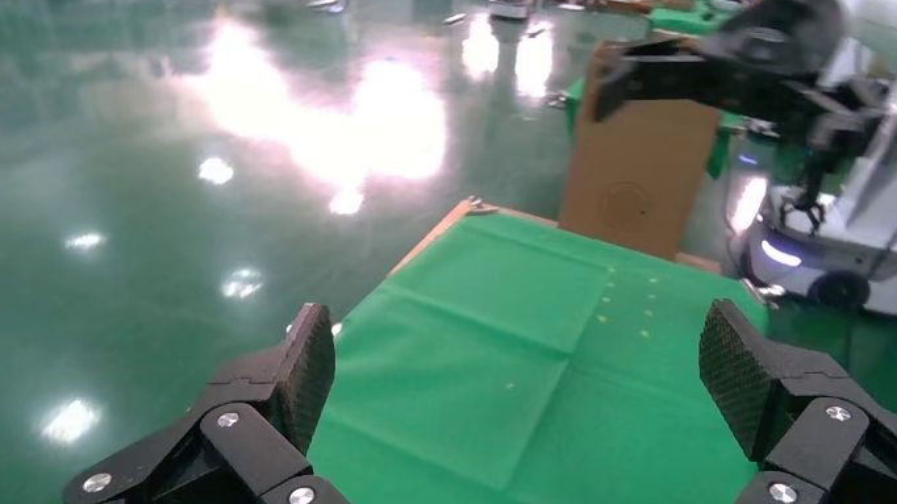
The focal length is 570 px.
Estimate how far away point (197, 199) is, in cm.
239.9
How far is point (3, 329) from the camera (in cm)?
167.6
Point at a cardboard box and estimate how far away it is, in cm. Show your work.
Position in the image: (639, 151)
Edges: (575, 133), (704, 168)
Size in pixels = √((704 − 575)² + (168 − 133)²) = 134 px
Real size ≈ 39.2 cm
Depth = focal length × real size / size in pixels = 570 × 39.2 / 134 = 166.7 cm
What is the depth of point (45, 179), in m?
2.352
